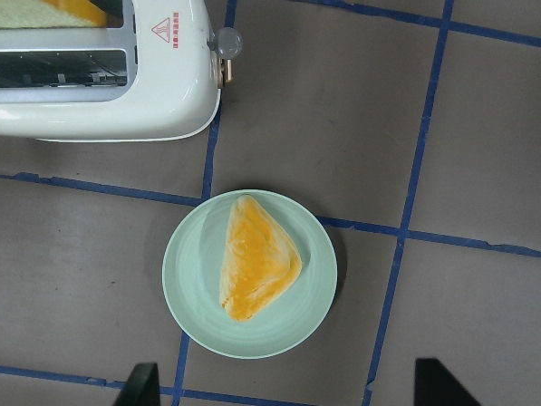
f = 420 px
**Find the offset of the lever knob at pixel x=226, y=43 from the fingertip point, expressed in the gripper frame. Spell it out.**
Three centimetres to the left; eighteen centimetres up; nineteen centimetres forward

